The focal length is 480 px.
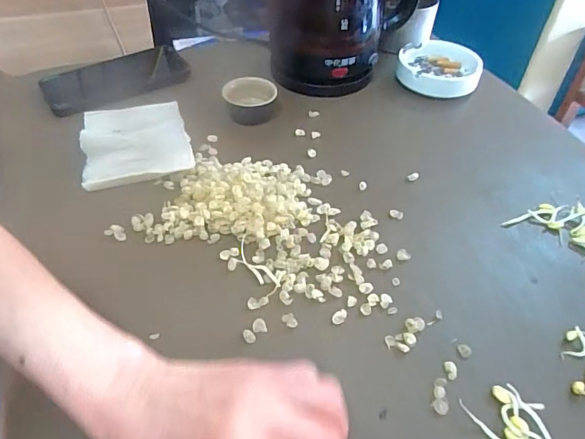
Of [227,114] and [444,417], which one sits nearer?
[444,417]

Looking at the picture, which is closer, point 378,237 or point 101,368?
point 101,368

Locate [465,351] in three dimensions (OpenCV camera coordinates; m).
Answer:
(0.122, 0.094, 0.338)

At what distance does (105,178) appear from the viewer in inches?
17.48

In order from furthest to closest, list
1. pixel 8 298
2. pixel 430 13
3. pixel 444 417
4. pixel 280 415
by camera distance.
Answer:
pixel 430 13 → pixel 444 417 → pixel 8 298 → pixel 280 415

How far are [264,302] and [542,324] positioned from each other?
21.0 centimetres

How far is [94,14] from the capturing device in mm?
916

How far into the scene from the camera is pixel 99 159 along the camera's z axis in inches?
17.86

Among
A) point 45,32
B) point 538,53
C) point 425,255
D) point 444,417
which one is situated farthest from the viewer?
point 538,53

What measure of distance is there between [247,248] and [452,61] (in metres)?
0.400

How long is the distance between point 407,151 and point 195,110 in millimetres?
238

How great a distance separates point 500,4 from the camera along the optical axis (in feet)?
6.033

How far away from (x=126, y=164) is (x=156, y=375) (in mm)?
254

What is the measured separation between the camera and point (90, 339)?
0.865 ft

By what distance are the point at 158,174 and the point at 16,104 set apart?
240mm

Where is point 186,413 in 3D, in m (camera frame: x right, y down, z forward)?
(-0.052, 0.095, 0.234)

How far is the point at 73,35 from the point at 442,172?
80.0 centimetres

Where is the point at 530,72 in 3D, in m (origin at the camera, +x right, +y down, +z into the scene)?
(0.886, -0.549, 1.777)

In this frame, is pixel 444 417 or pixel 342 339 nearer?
pixel 444 417

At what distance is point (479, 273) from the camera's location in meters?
0.391

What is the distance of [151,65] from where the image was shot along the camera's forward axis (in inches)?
23.51

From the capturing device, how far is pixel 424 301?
36.8 centimetres

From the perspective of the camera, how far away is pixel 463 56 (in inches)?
24.18
